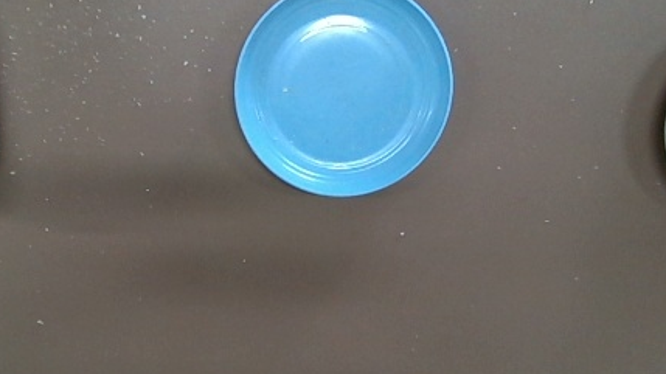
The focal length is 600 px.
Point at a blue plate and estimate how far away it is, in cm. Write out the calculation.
Pixel: (345, 78)
Opposite edges: (265, 164), (421, 9)
Size in the image = sqrt((421 - 265)^2 + (164 - 9)^2) = 220 px
Actual size ≈ 19.7 cm
Distance = focal length * actual size / size in the image = 600 * 19.7 / 220 = 53.7 cm
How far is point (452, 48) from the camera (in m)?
0.563
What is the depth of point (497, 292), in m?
0.621
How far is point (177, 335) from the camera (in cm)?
62.5
